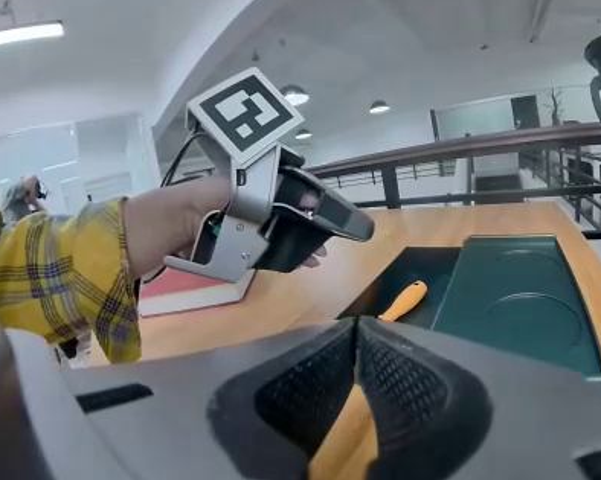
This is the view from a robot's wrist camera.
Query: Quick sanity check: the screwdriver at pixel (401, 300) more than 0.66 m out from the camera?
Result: No.
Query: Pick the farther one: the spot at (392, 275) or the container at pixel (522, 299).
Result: spot at (392, 275)
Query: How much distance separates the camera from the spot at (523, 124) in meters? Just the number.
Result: 2.865
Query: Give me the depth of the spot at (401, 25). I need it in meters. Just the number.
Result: 2.438
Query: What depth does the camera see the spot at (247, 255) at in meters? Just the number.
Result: 0.181
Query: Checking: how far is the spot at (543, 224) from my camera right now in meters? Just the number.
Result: 0.345
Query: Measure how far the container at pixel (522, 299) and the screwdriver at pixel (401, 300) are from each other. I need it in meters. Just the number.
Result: 0.156
